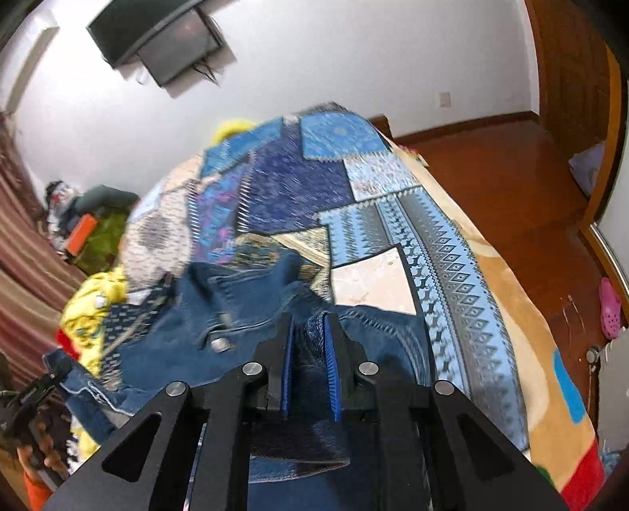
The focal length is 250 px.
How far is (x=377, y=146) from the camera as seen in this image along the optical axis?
1.728 ft

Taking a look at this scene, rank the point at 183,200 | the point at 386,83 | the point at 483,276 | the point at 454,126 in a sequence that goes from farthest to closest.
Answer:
the point at 454,126
the point at 386,83
the point at 183,200
the point at 483,276

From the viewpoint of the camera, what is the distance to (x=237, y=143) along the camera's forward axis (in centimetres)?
64.6

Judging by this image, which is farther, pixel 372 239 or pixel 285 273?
pixel 372 239

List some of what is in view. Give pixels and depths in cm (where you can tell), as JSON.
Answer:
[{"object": "wooden floor", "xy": [513, 188]}, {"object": "jeans", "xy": [249, 316], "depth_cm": 28.2}, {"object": "mounted television", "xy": [161, 40]}, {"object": "patchwork blanket", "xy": [445, 252], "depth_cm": 26.5}]

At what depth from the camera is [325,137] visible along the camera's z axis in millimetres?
546

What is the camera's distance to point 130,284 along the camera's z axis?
0.521 m

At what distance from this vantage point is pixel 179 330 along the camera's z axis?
0.979ft

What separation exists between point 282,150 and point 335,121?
0.616ft

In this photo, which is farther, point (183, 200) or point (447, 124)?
point (447, 124)

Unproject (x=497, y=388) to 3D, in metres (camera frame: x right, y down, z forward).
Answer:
(0.164, 0.115, 0.150)

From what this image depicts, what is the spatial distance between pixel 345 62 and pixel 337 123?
0.790 metres

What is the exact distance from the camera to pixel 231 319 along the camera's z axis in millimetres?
284

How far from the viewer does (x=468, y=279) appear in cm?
23.1

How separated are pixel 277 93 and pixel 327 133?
2.684 feet

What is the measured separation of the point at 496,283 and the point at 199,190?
2.110 feet

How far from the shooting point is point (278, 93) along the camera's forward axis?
3.617ft

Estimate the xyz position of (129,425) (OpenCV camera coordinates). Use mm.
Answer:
(-50, 46, 41)
